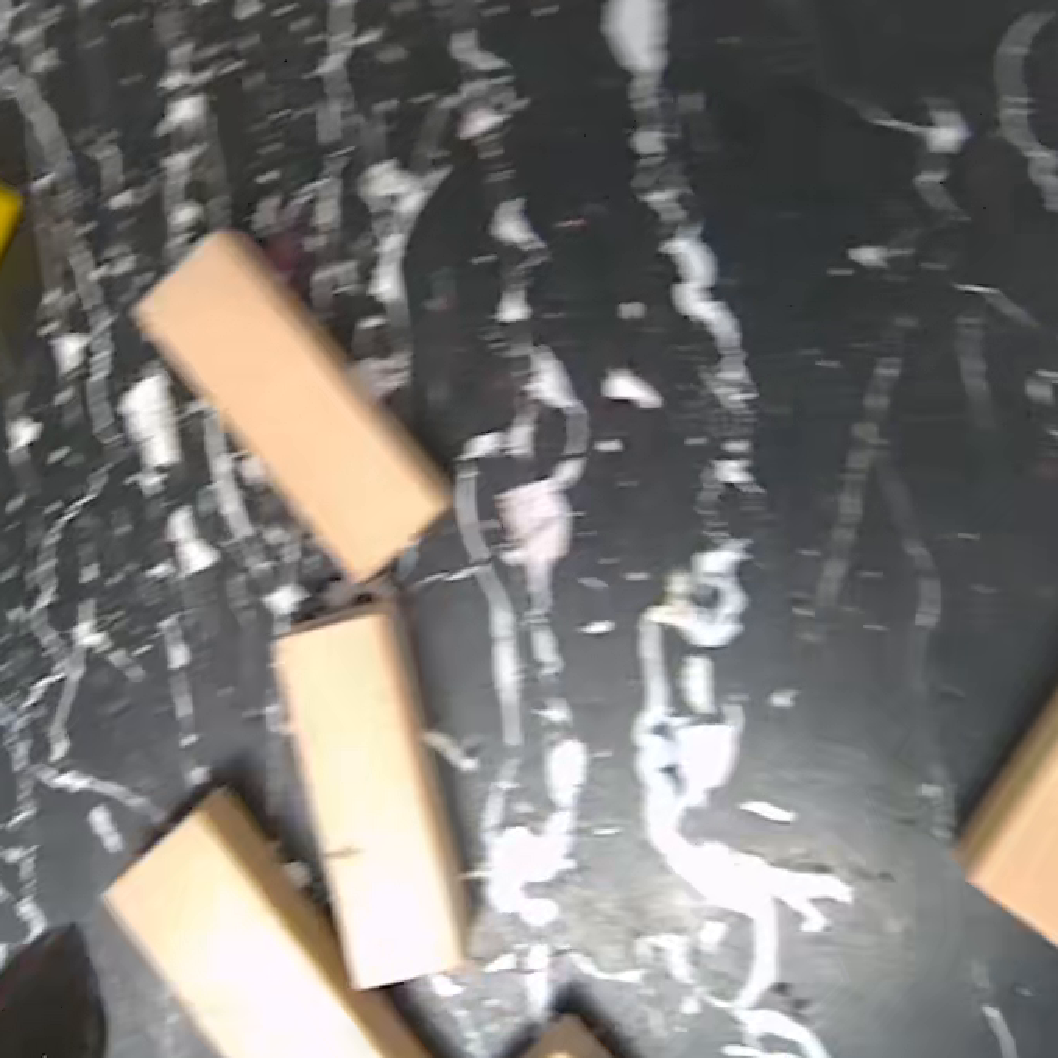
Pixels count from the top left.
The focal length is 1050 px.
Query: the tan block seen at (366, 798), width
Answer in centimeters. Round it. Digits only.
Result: 3
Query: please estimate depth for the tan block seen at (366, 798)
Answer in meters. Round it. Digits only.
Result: 0.23
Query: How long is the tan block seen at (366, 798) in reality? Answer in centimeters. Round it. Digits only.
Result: 8
